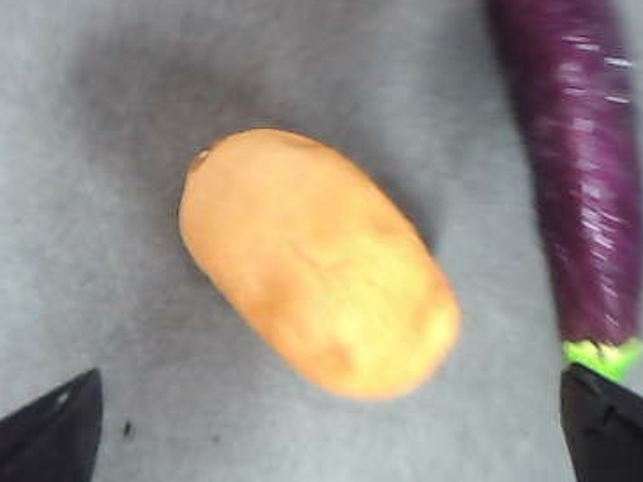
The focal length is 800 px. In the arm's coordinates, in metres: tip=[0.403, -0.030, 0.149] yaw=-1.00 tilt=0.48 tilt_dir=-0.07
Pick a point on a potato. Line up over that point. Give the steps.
Potato: at (318, 260)
Going straight down, the gripper lands at: (213, 320)
Error right in the image ≈ 0.021 m
Error up in the image ≈ 0.021 m
Image right, in the arm's axes = (cos(yaw), sin(yaw)) = (cos(-1.00), sin(-1.00)) = (0.540, -0.841)
Image up, in the arm's axes = (-sin(yaw), cos(yaw)) = (0.841, 0.540)
Move = error right * image right + error up * image up = 0.021 * (0.540, -0.841) + 0.021 * (0.841, 0.540) = (0.029, -0.006) m
Target = tip + move = (0.403, -0.030) + (0.029, -0.006) = (0.432, -0.036) m
Distance to move = sqrt(0.029^2 + (-0.006)^2) = 0.030 m
Lined up before the move (within 0.02 m)? 0.030 >= 0.02, so no
